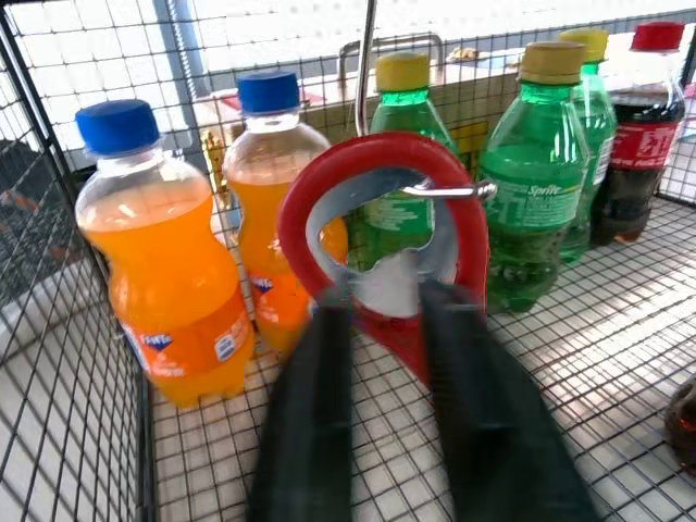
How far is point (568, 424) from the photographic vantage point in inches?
8.46

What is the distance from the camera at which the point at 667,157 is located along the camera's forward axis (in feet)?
1.012

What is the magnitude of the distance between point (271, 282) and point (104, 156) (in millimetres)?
98

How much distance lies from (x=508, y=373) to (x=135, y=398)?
0.776 feet

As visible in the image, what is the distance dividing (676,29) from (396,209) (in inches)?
9.17

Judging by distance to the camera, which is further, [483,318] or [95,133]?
[95,133]

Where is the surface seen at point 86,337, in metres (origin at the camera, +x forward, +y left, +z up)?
(0.282, 0.173, -0.051)

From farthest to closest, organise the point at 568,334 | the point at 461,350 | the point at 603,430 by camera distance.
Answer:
the point at 568,334
the point at 603,430
the point at 461,350

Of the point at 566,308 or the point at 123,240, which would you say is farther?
the point at 566,308

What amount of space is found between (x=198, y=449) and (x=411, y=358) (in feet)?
0.499

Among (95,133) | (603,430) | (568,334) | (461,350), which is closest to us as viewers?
(461,350)

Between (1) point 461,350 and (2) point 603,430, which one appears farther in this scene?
(2) point 603,430

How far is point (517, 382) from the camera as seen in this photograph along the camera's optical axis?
68mm

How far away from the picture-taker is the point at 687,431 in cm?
19.3

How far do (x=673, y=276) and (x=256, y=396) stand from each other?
31.0 centimetres

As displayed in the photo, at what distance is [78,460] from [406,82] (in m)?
0.256

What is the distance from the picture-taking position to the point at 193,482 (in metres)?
0.200

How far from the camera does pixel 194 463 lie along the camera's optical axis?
20.8cm

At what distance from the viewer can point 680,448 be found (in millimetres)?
193

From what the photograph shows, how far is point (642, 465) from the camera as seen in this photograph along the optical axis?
194 mm

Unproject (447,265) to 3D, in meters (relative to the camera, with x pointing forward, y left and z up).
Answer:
(0.109, -0.026, -0.001)

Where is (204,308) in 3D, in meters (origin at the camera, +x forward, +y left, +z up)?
(0.204, 0.068, -0.022)

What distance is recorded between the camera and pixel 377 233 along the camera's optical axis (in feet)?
0.859
